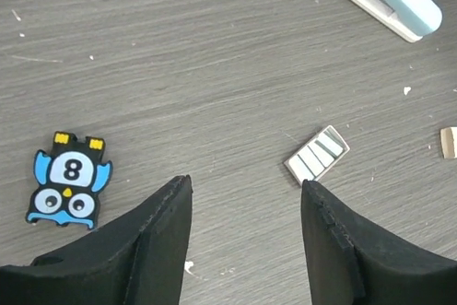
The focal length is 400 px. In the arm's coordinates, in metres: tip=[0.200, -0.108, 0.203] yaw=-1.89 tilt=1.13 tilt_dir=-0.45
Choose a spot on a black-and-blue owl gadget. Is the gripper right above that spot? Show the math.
Black-and-blue owl gadget: at (74, 173)
Going straight down, the gripper lands at: (184, 210)
Offset right in the picture ~ -0.084 m
Offset up in the picture ~ 0.024 m
Picture right, in the arm's axes = (cos(yaw), sin(yaw)) = (cos(-1.89), sin(-1.89)) = (-0.314, -0.949)
Picture up, in the arm's axes = (-sin(yaw), cos(yaw)) = (0.949, -0.314)
Move = offset right * picture right + offset up * picture up = -0.084 * (-0.314, -0.949) + 0.024 * (0.949, -0.314) = (0.049, 0.072) m
New position = tip + move = (0.200, -0.108) + (0.049, 0.072) = (0.249, -0.036) m
Length of the move = sqrt(0.049**2 + 0.072**2) = 0.087 m
Lined up (within 0.02 m)? 0.087 >= 0.02, so no
